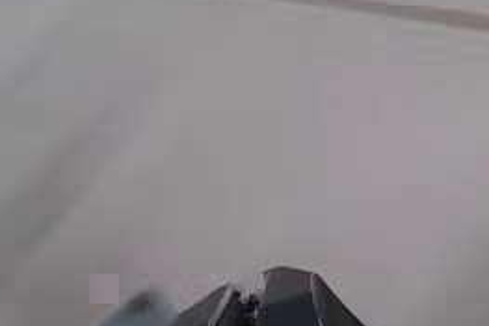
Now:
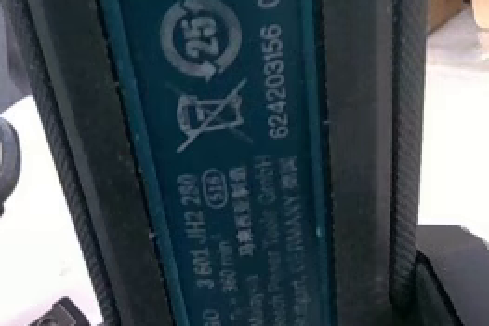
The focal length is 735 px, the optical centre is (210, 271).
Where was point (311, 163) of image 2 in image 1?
moved
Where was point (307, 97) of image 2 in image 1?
moved
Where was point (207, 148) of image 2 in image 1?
out of view
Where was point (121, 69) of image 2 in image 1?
moved
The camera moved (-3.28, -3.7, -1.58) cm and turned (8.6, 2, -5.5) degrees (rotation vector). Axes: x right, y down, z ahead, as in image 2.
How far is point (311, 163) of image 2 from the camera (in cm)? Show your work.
Same point in image 1: it moved, so can't triangulate
Depth ~ 5.9 cm
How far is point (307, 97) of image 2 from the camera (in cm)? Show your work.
Same point in image 1: it moved, so can't triangulate
Depth ~ 5.7 cm
